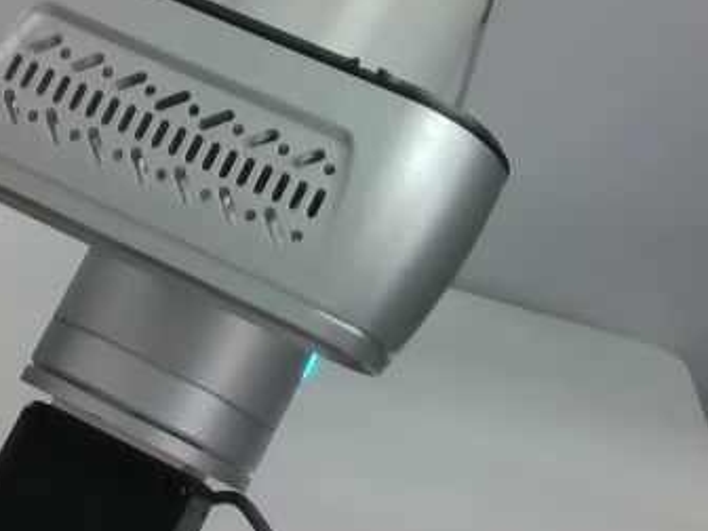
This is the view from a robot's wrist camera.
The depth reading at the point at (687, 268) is 0.838 m.
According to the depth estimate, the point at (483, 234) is 0.855 m from the camera.
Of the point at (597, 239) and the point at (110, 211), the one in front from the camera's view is the point at (110, 211).
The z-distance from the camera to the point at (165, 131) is 0.243 m.
